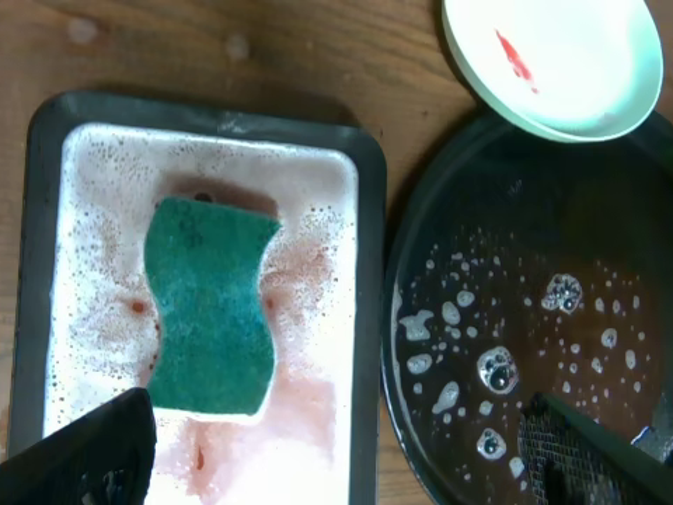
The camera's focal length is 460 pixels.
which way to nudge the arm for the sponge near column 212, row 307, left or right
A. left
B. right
A
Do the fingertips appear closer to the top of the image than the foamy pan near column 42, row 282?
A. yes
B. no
B
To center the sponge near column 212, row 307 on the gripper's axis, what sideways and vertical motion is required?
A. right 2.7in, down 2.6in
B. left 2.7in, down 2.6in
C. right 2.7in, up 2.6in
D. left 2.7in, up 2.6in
B
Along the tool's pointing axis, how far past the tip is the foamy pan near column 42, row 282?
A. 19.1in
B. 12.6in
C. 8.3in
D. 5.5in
D
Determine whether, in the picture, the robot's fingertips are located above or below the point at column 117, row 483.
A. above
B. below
A
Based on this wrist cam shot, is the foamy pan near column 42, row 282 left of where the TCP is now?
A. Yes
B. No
A
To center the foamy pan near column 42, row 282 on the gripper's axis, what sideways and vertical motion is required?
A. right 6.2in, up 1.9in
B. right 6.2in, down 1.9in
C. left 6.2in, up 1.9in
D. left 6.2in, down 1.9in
D
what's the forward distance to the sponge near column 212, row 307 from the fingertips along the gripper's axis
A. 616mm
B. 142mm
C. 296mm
B
